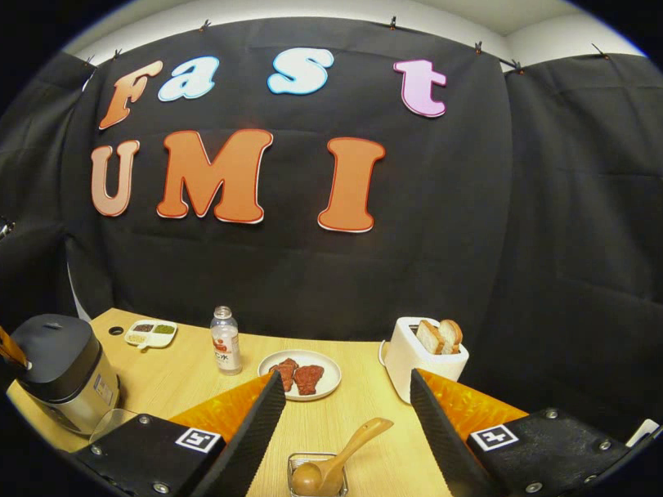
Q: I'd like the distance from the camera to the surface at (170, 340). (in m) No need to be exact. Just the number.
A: 0.60
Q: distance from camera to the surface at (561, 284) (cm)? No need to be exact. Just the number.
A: 57
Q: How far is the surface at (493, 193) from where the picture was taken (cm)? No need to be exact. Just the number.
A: 75
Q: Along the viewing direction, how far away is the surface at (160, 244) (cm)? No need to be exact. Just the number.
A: 72
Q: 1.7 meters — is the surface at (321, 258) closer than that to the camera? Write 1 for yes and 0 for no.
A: 1
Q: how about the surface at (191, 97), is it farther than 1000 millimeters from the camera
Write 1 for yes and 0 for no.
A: 0
